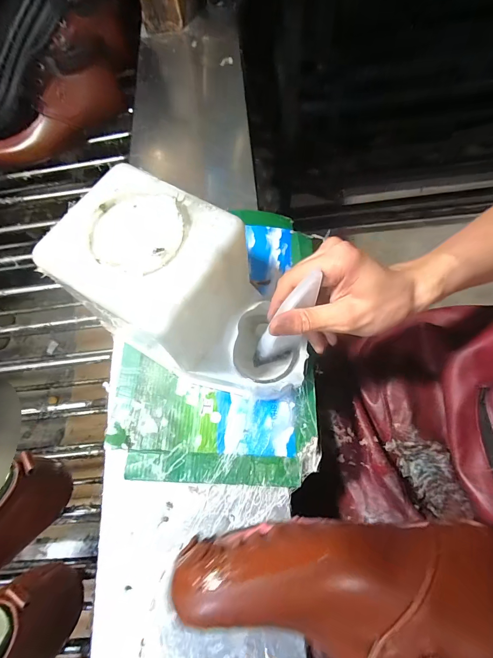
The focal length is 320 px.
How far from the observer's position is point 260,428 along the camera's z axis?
358 mm

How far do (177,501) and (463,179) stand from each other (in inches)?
60.51

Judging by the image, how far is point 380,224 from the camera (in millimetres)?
1202

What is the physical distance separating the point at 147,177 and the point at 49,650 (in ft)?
1.57

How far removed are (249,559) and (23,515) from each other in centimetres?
30.5

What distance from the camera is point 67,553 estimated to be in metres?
0.61

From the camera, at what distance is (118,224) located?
0.903ft

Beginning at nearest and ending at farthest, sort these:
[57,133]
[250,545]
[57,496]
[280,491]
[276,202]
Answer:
[250,545]
[280,491]
[57,496]
[57,133]
[276,202]

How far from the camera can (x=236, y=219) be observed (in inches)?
10.66

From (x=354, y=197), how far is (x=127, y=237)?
126.2 centimetres

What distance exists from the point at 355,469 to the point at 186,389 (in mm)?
265

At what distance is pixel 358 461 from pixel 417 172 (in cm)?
132.5

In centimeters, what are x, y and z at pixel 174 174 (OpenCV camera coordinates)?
(-21.0, -45.2, 92.0)

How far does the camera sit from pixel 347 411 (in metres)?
0.46

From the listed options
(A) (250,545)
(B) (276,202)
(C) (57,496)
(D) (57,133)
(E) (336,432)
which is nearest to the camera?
(A) (250,545)

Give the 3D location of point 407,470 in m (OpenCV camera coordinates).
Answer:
(0.217, 0.191, 0.425)

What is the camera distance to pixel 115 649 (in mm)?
304

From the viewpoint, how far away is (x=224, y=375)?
343 mm

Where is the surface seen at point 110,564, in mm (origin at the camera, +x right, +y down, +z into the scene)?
(-142, 245, 329)

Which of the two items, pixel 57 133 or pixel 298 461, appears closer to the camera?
pixel 298 461

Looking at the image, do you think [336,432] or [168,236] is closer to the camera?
[168,236]

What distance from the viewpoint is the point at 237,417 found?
36.6 cm

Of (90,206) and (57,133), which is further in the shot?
(57,133)
